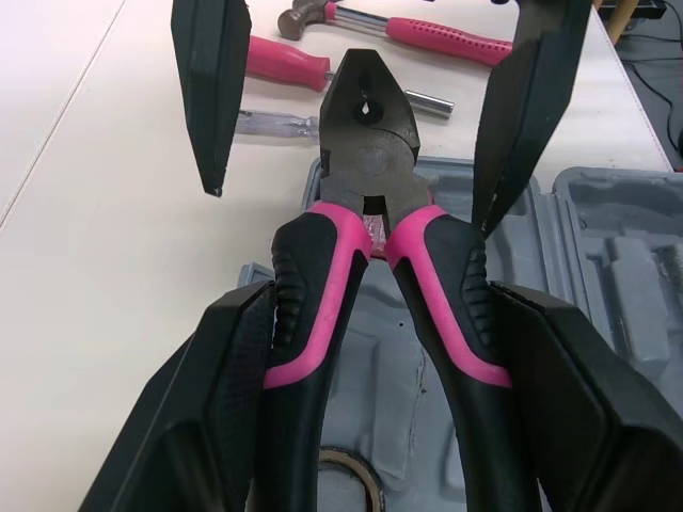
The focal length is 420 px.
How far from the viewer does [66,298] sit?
8.08 inches

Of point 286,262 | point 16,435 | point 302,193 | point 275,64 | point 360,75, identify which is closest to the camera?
point 286,262

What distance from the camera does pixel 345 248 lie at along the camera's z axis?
3.63 inches

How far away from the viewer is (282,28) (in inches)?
12.12

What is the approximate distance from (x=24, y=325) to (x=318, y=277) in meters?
0.19

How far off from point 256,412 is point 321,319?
2.3 cm

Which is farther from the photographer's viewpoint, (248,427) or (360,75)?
(360,75)

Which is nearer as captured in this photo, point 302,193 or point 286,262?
point 286,262

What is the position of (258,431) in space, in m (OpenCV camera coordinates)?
(-0.014, 0.028, 0.067)

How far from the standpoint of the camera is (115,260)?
216 millimetres

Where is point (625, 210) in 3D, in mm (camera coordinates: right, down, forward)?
(145, -25, 216)

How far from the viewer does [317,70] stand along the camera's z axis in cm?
27.4

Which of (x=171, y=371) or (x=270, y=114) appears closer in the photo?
(x=171, y=371)

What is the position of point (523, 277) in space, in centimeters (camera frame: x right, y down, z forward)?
(8.3, 0.9, 19.5)

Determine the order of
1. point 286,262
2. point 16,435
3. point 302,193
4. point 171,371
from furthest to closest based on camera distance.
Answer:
1. point 302,193
2. point 16,435
3. point 286,262
4. point 171,371

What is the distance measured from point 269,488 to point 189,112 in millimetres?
88

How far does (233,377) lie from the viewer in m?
0.06

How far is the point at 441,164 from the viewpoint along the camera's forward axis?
0.734 ft

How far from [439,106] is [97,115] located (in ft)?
0.74

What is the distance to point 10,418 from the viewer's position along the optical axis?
0.17m

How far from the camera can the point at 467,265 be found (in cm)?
8.9

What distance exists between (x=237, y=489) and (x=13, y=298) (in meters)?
0.21

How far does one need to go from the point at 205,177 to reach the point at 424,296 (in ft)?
0.22
